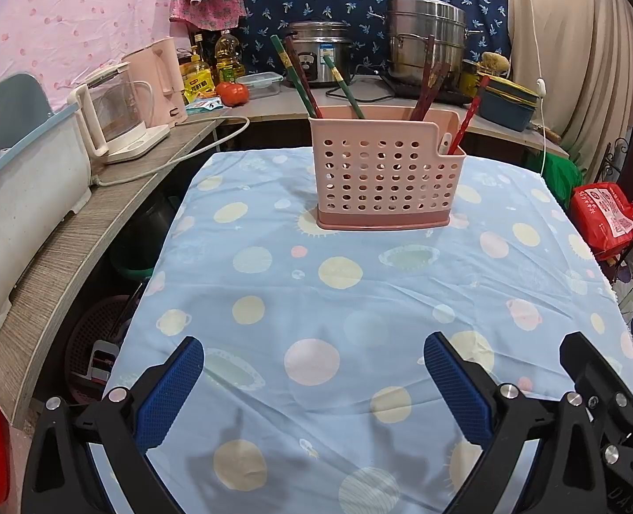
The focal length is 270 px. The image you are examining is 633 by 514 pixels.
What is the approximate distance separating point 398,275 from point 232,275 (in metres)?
0.188

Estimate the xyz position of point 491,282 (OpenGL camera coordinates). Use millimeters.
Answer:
(206, -30, -270)

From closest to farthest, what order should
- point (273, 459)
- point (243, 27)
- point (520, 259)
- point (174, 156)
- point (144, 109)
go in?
point (273, 459) < point (520, 259) < point (174, 156) < point (144, 109) < point (243, 27)

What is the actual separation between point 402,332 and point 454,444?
0.392 feet

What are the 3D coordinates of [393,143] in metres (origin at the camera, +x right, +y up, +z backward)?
(0.081, 0.119, -0.261)

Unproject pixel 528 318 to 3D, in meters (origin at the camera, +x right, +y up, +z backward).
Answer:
(0.240, -0.069, -0.231)

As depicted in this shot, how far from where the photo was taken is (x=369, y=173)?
0.290 meters

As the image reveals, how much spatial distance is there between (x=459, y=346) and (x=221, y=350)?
22.8cm

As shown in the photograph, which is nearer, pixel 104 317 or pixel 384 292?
pixel 384 292

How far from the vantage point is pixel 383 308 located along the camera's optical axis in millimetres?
263

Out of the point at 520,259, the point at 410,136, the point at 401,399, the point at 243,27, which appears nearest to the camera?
the point at 401,399

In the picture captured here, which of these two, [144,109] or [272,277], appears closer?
[272,277]

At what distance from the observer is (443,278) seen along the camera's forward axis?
0.921 ft

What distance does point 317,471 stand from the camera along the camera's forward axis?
0.526ft

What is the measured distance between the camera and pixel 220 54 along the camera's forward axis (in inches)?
29.78

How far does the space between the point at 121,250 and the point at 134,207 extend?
1.028ft

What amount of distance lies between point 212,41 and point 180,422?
1374 mm

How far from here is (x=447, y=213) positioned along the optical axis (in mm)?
336

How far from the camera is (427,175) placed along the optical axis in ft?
0.959

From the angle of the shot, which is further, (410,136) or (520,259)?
(520,259)

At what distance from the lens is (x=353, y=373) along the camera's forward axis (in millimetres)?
219

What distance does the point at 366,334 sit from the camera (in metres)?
0.245

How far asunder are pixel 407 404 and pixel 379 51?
4.224ft
